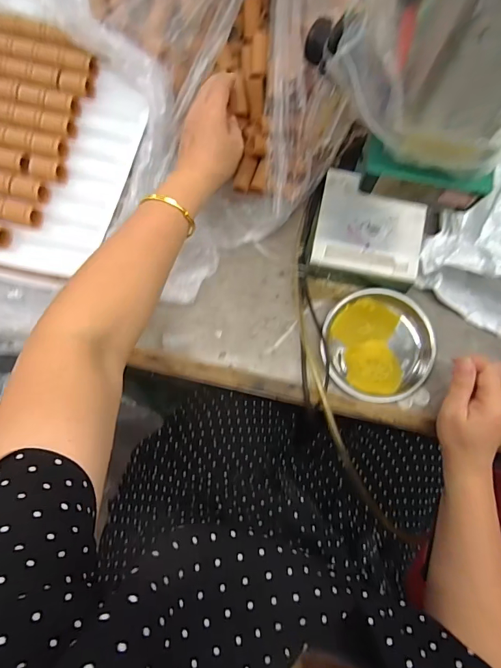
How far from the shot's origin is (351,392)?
18.37 inches

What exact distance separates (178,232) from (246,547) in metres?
0.281

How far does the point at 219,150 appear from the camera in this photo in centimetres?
41.0

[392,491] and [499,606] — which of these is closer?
[499,606]

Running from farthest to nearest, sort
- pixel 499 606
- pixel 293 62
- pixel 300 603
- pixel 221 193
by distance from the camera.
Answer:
1. pixel 221 193
2. pixel 293 62
3. pixel 499 606
4. pixel 300 603

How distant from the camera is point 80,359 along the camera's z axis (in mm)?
282

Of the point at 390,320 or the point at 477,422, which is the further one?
the point at 390,320

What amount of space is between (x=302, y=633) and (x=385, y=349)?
32.8cm

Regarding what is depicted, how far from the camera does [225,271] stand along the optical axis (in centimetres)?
50.2

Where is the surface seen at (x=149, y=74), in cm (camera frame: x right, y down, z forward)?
(-10.8, -27.8, 42.8)

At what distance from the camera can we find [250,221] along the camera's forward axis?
0.517 m

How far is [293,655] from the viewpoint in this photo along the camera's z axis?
21.4cm

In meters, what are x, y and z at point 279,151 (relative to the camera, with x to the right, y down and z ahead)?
(0.035, -0.220, 0.482)

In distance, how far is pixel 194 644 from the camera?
193mm

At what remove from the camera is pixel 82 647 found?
0.467ft

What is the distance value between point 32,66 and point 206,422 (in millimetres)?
497

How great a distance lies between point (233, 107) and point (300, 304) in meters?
0.253

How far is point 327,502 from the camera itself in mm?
522

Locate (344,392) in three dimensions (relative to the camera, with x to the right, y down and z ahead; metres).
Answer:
(0.110, 0.068, 0.468)

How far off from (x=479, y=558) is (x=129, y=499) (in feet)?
1.281

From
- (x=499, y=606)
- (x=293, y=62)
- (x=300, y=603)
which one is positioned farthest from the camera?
(x=293, y=62)

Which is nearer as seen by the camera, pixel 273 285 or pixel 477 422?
pixel 477 422

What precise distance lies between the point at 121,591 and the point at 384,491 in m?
0.436
